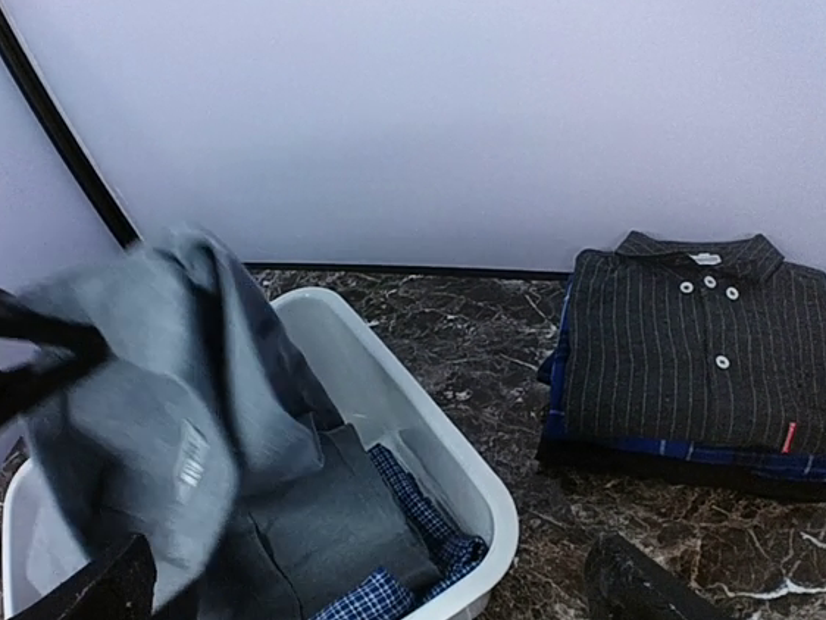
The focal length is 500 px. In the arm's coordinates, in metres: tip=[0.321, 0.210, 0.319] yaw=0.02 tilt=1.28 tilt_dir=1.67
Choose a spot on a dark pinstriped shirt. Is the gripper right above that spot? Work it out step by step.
Dark pinstriped shirt: at (706, 356)
Going straight down, the gripper lands: below the image
Error right in the image ≈ 0.204 m
Error up in the image ≈ 0.179 m
Image right, in the arm's axes = (cos(yaw), sin(yaw)) = (cos(0.02), sin(0.02)) = (1.000, 0.020)
Image up, in the arm's axes = (-sin(yaw), cos(yaw)) = (-0.020, 1.000)
Move = error right × image right + error up × image up = 0.204 × (1.000, 0.020) + 0.179 × (-0.020, 1.000) = (0.200, 0.183) m
Target = tip + move = (0.321, 0.210) + (0.200, 0.183) = (0.521, 0.393) m
Length of the move = √(0.200² + 0.183²) = 0.271 m
Lined up (within 0.02 m)? 0.271 ≥ 0.02, so no
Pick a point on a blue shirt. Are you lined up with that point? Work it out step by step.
Blue shirt: at (676, 454)
Going straight down, the gripper lands: below the image
Error right in the image ≈ 0.173 m
Error up in the image ≈ 0.135 m
Image right, in the arm's axes = (cos(yaw), sin(yaw)) = (cos(0.02), sin(0.02)) = (1.000, 0.020)
Image up, in the arm's axes = (-sin(yaw), cos(yaw)) = (-0.020, 1.000)
Move = error right × image right + error up × image up = 0.173 × (1.000, 0.020) + 0.135 × (-0.020, 1.000) = (0.170, 0.138) m
Target = tip + move = (0.321, 0.210) + (0.170, 0.138) = (0.491, 0.348) m
Length of the move = √(0.170² + 0.138²) = 0.219 m
Lined up (within 0.02 m)? 0.219 ≥ 0.02, so no
